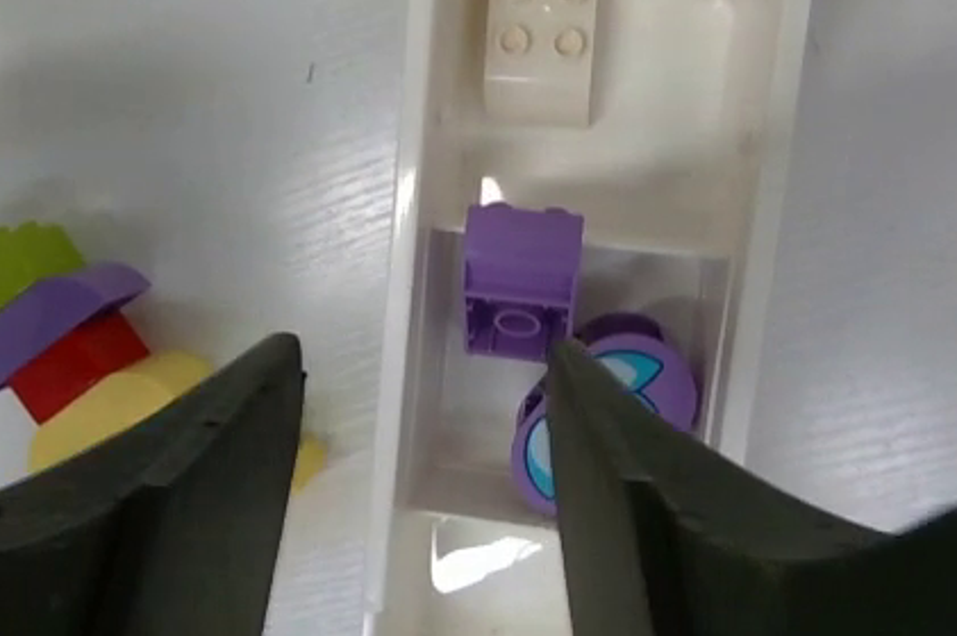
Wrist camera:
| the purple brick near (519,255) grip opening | 30 millimeters. |
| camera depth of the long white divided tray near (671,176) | 284 millimeters. |
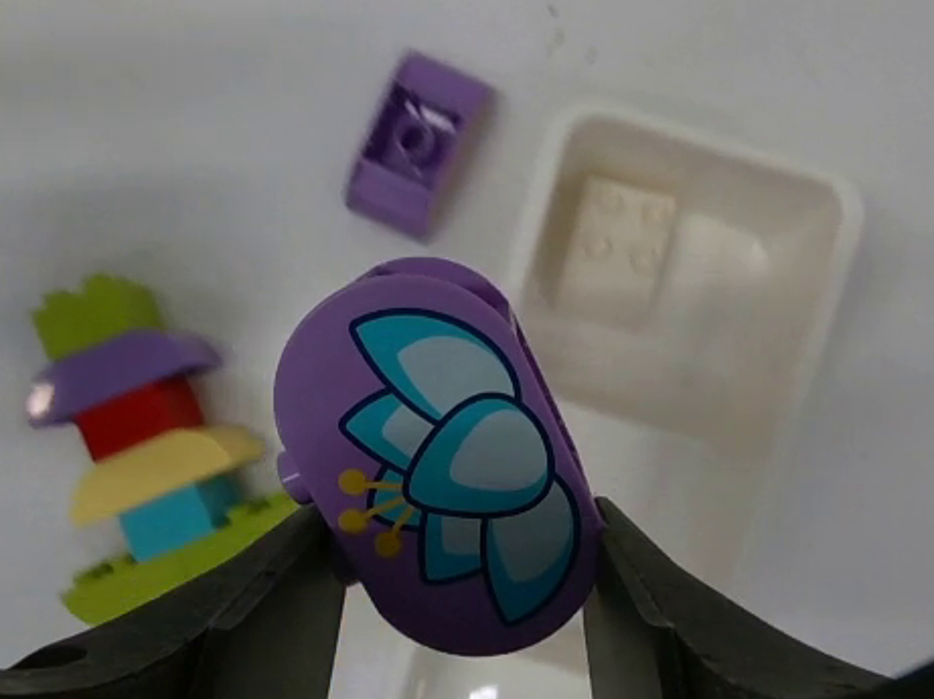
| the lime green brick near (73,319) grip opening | 22 millimeters. |
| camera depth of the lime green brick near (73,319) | 277 millimeters. |
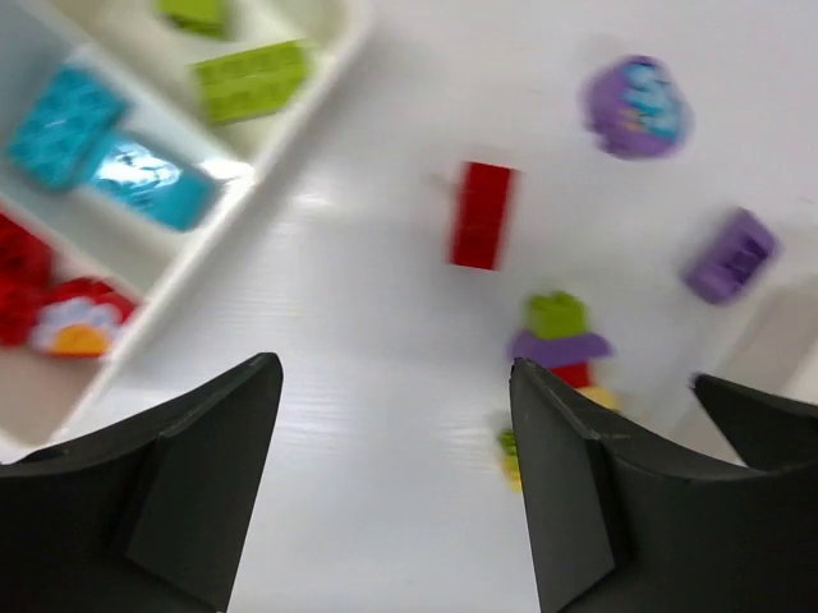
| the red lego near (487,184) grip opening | 27 millimeters. |
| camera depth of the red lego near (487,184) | 306 millimeters. |
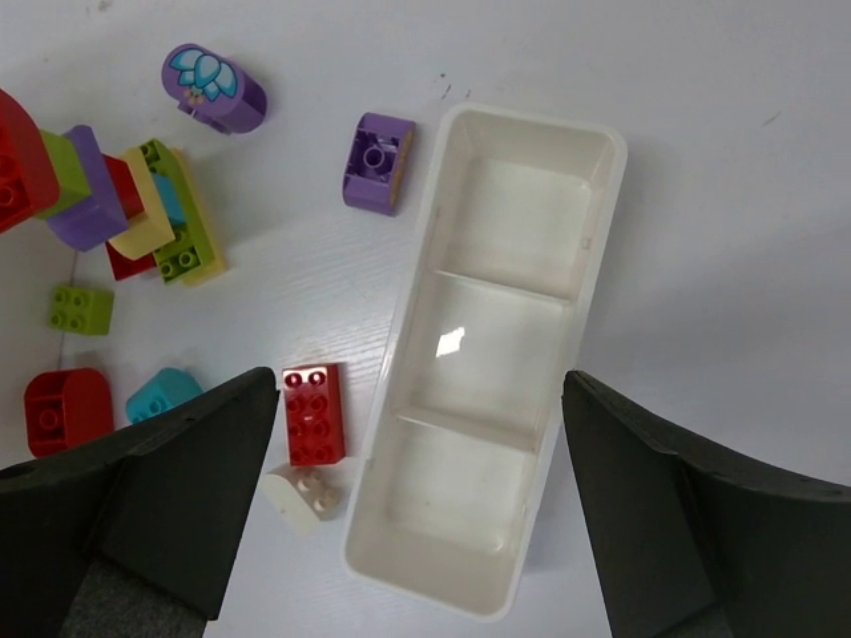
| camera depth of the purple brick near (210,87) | 336 millimeters. |
